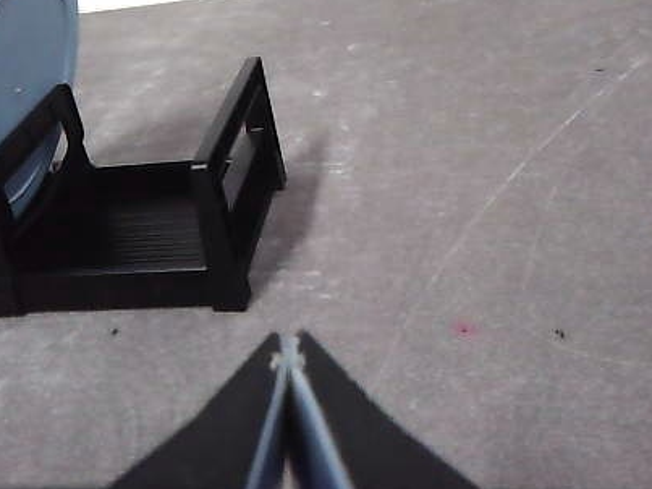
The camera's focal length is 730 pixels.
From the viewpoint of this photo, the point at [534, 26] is 0.561 m away.
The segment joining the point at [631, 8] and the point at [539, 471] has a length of 0.428 m.
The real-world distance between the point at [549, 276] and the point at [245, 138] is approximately 0.164 m.
